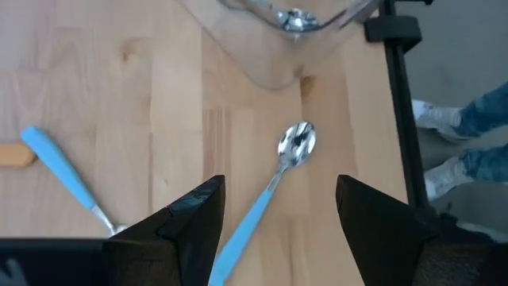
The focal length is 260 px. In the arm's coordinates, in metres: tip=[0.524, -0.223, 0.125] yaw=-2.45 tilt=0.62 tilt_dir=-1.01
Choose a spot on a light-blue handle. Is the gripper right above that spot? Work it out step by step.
Light-blue handle: at (248, 223)
Going straight down, the gripper lands at: (256, 202)
Offset right in the picture ≈ -0.006 m
Offset up in the picture ≈ -0.017 m
Picture right, in the arm's axes = (cos(yaw), sin(yaw)) = (cos(-2.45), sin(-2.45)) = (-0.770, -0.638)
Picture up, in the arm's axes = (-sin(yaw), cos(yaw)) = (0.638, -0.770)
Move = offset right * picture right + offset up * picture up = -0.006 * (-0.770, -0.638) + (-0.017) * (0.638, -0.770) = (-0.006, 0.017) m
Target = tip + move = (0.524, -0.223) + (-0.006, 0.017) = (0.518, -0.206) m
Length of the move = sqrt((-0.006)^2 + 0.017^2) = 0.018 m
Lined up (within 0.02 m)? 0.018 < 0.02, so yes
